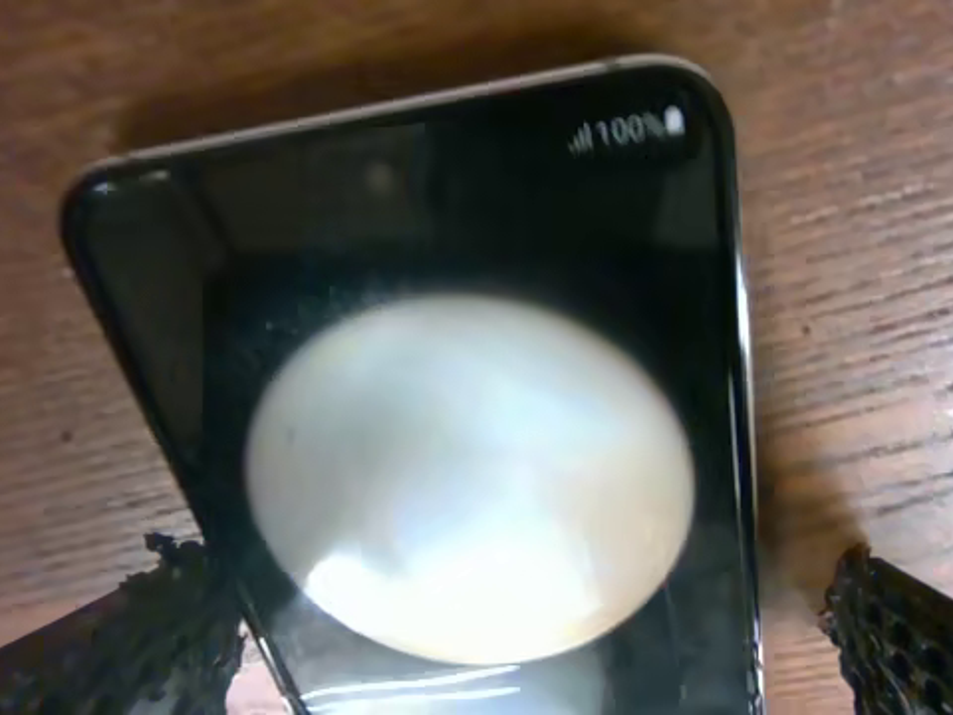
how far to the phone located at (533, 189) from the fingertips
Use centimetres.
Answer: It's 5.9 cm.
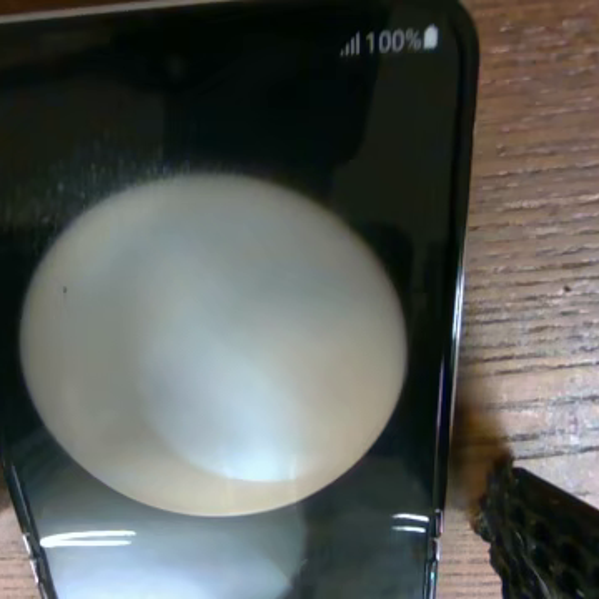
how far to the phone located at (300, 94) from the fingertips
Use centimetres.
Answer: It's 6.6 cm.
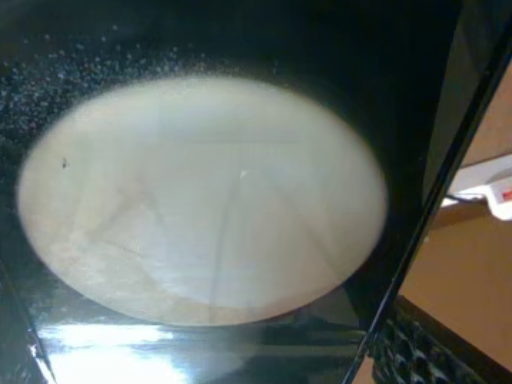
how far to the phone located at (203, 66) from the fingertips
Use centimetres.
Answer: It's 5.8 cm.
